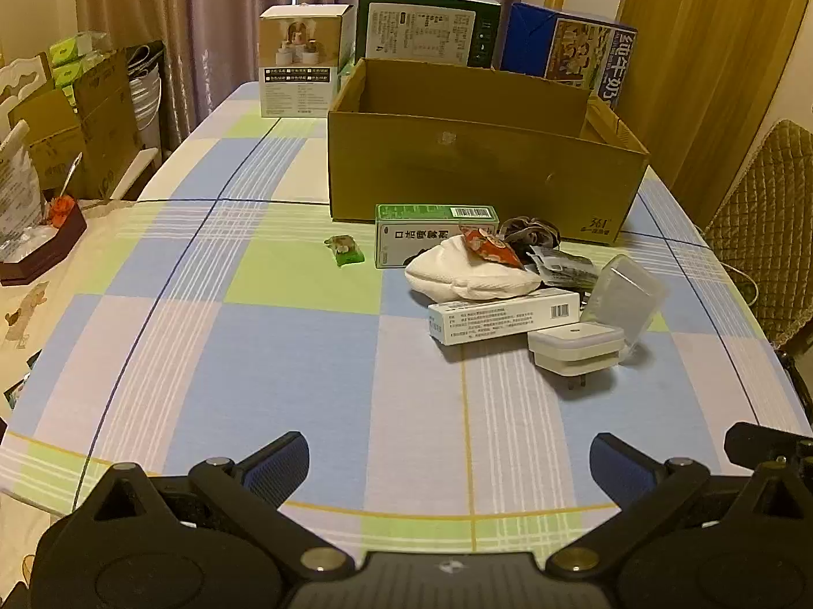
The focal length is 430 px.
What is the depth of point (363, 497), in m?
0.266
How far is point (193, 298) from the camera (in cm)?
35.3
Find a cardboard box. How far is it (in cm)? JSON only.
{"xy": [511, 143], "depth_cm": 39.0}
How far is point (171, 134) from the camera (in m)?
1.397
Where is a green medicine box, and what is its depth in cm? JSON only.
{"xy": [405, 229], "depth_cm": 38.6}
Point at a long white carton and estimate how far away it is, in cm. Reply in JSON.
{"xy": [454, 323], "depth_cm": 33.0}
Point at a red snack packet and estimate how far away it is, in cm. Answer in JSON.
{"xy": [485, 245], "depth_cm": 36.1}
